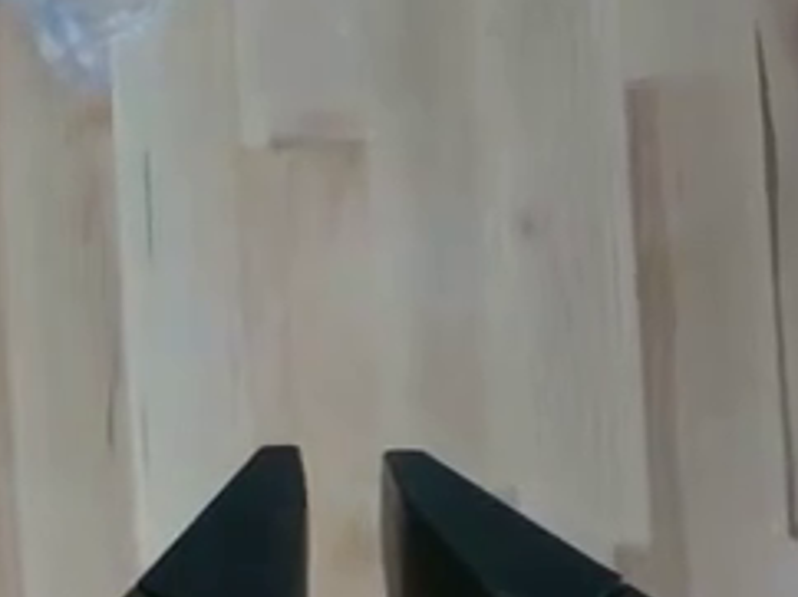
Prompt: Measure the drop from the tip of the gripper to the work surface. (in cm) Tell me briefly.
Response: To bring its tips level with the work surface, the hand must descend 26.4 centimetres.

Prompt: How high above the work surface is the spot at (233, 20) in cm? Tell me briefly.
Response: The spot at (233, 20) is 0.0 centimetres above the work surface.

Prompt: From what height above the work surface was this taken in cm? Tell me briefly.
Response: The lens's height over the work surface is 37.3 centimetres.

